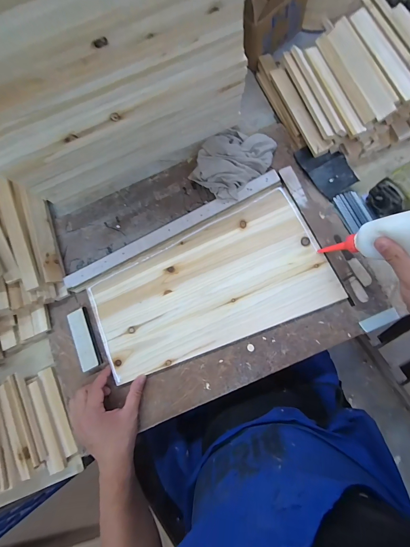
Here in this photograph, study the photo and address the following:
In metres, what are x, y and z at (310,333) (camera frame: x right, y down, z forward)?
(0.183, 0.106, 0.418)

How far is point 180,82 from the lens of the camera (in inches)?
15.63

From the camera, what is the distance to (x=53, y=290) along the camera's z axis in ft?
1.601

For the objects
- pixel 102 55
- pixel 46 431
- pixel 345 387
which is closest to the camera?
pixel 102 55

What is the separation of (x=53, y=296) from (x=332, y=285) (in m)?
0.512

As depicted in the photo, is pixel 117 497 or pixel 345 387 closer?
pixel 117 497

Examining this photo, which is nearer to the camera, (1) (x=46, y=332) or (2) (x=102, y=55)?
(2) (x=102, y=55)

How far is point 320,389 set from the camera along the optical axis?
1.526ft

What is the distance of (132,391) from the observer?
418 millimetres

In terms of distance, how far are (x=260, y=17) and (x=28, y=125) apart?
0.447 metres

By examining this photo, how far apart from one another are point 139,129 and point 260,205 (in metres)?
0.257

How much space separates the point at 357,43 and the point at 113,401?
2.513ft

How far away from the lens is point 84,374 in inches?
17.93

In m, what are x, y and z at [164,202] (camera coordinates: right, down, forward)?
(-0.081, -0.143, 0.517)

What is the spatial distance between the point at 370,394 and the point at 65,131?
133.3 centimetres

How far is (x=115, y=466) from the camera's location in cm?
37.3

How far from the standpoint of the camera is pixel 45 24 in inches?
11.57

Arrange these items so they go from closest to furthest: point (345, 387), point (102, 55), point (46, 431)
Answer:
1. point (102, 55)
2. point (46, 431)
3. point (345, 387)

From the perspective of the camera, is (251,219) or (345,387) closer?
(251,219)

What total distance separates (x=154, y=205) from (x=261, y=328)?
1.063ft

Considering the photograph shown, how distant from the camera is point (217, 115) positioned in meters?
0.486

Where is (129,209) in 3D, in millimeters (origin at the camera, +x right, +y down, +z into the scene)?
(-156, -131, 527)

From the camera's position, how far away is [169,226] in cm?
49.1
